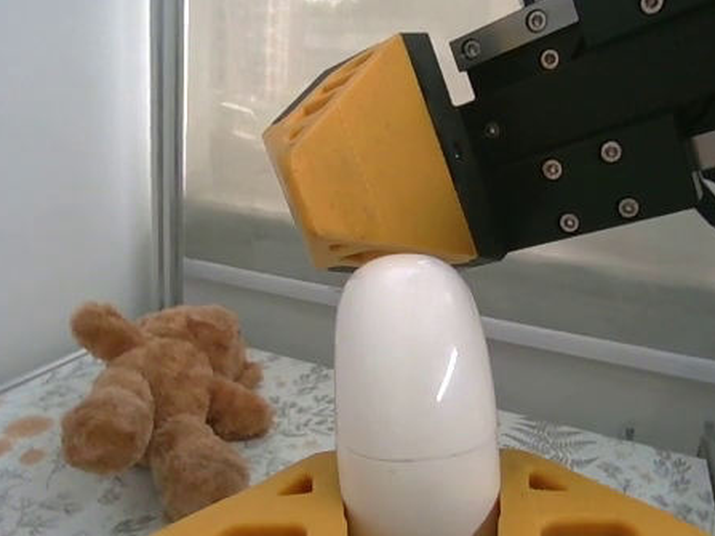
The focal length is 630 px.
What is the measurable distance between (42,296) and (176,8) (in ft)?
1.298

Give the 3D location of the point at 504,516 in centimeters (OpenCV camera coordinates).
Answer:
(1.6, 2.8, 7.0)

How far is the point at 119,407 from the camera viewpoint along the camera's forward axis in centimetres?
47.3

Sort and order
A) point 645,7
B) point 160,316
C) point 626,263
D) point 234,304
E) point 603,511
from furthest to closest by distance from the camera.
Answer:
1. point 234,304
2. point 626,263
3. point 160,316
4. point 645,7
5. point 603,511

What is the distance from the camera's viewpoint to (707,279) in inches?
27.79

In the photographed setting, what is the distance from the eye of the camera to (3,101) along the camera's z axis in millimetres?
692

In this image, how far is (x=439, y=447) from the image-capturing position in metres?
0.069

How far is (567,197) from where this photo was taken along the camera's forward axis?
0.527 ft

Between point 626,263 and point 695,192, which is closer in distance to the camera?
point 695,192

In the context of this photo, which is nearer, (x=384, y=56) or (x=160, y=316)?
(x=384, y=56)

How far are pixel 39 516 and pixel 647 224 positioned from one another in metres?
0.671

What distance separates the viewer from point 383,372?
2.87 inches

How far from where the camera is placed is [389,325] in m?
0.075

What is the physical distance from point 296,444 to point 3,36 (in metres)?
0.518

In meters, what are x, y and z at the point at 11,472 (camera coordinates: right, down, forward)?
(-0.294, 0.175, 0.564)

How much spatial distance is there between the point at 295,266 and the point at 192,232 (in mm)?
177

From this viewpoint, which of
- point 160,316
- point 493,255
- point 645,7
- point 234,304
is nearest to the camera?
point 645,7

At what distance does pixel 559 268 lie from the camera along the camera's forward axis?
0.770 m

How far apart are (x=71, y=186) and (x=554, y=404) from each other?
0.666m

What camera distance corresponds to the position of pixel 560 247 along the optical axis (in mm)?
763

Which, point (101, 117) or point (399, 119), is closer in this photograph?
point (399, 119)

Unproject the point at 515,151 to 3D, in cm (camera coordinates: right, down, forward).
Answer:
(4.3, -3.1, 16.6)

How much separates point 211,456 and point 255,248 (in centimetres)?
47.3
